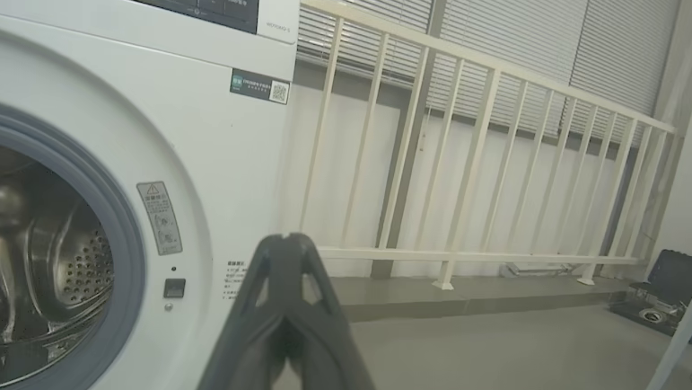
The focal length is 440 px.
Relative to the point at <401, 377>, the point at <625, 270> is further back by 123.7cm.
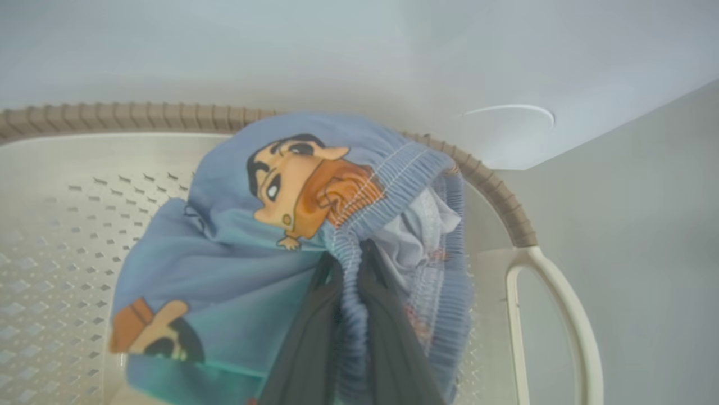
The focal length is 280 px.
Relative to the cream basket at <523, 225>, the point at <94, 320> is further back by 2.9cm.
